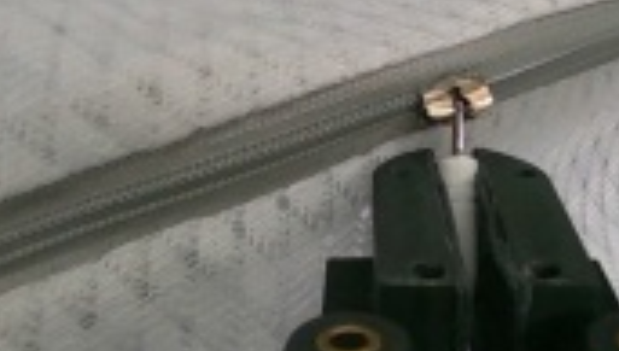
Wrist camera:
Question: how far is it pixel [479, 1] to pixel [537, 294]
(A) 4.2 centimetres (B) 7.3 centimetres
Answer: (B) 7.3 centimetres

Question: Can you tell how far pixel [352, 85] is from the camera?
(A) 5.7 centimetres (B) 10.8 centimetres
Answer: (B) 10.8 centimetres

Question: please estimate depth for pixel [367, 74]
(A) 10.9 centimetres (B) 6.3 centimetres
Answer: (A) 10.9 centimetres

